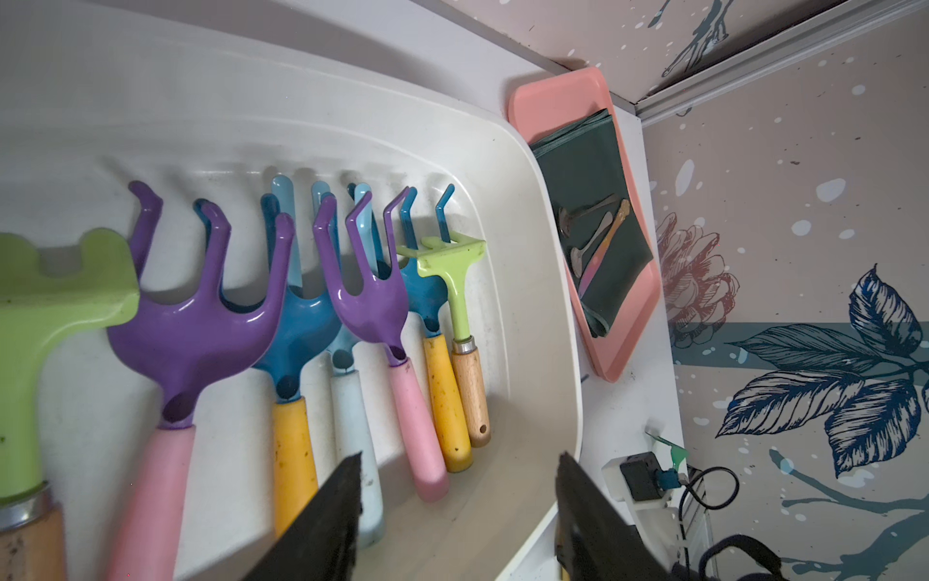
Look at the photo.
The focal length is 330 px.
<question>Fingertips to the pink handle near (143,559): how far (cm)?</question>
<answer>Close to 15.5 centimetres.</answer>
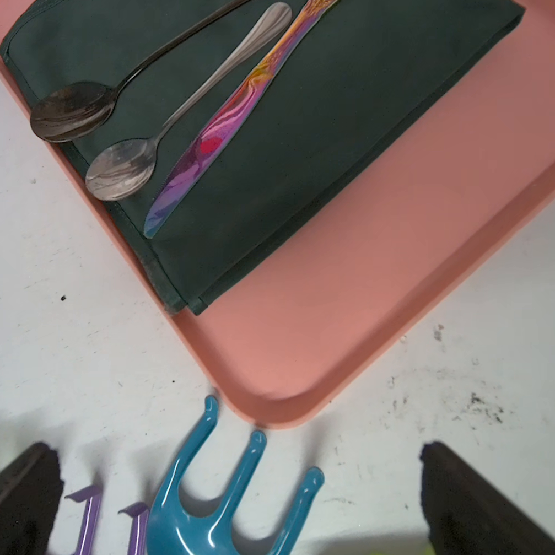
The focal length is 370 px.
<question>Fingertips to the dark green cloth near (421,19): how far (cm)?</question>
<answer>Close to 23.3 centimetres.</answer>
